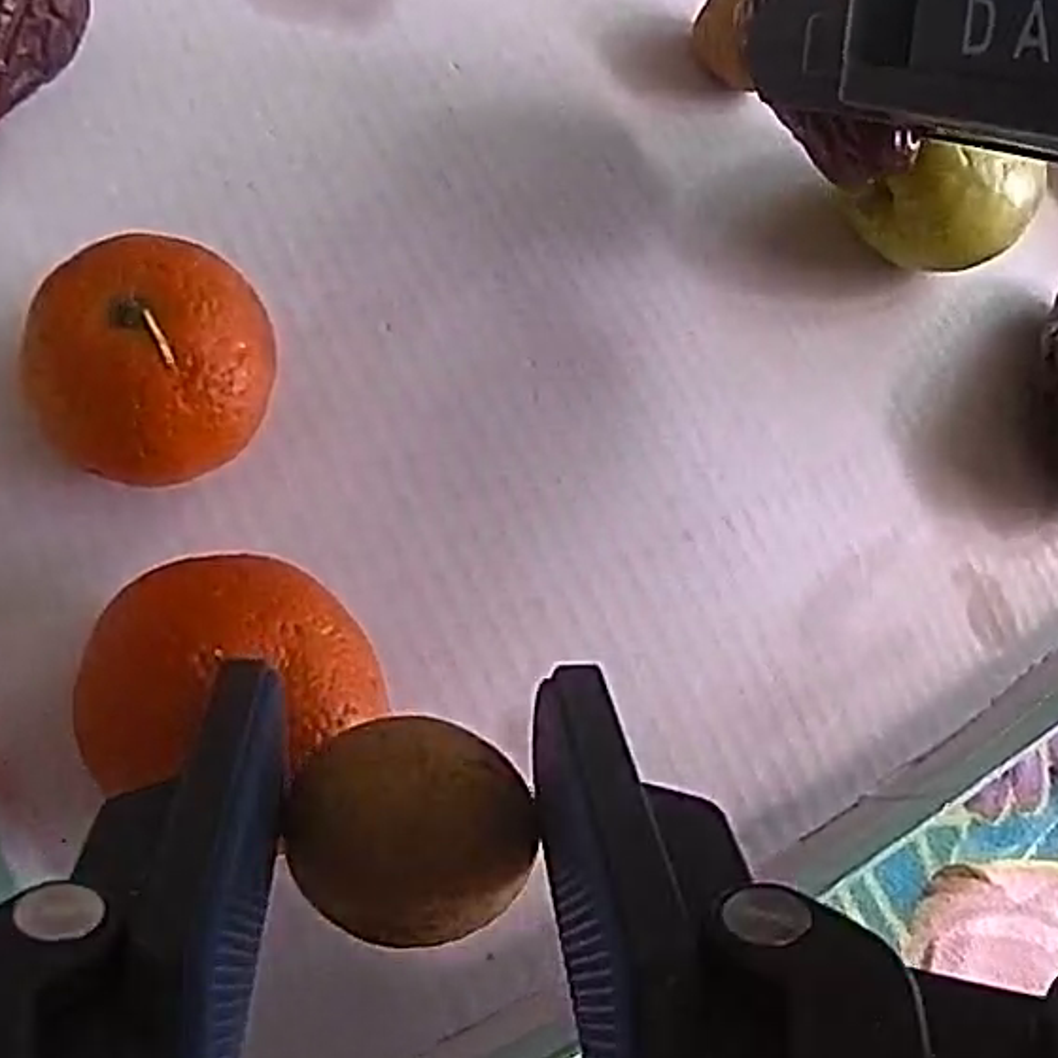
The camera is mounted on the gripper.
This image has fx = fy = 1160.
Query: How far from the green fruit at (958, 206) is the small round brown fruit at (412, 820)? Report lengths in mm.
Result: 160 mm.
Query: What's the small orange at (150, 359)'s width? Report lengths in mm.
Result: 36 mm.
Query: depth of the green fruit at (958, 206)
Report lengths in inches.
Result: 7.9 in.
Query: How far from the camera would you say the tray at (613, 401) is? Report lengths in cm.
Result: 19.8 cm.
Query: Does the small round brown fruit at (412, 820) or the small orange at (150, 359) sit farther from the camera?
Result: The small orange.
